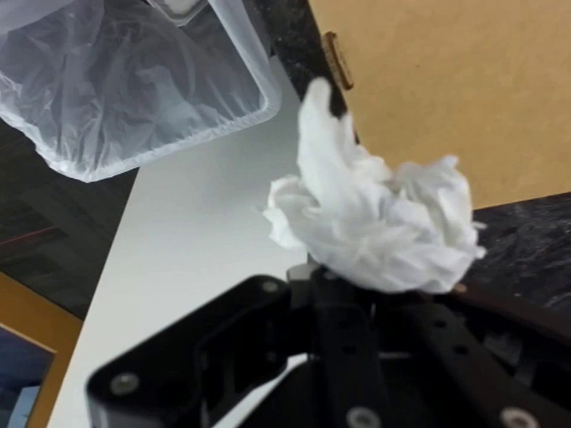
Tell me which of the point at [131, 183] and the white paper at [379, 222] sits nearer to the lens. Reply in plain English.
Answer: That's the white paper at [379, 222].
Say the depth of the point at [50, 141]. In cm, please. Reply in plain English.
Answer: That's 62.9 cm.
how far away is the point at [291, 310] from the camera in this shot
In cm, please. Reply in plain English.
Answer: About 12.1 cm.
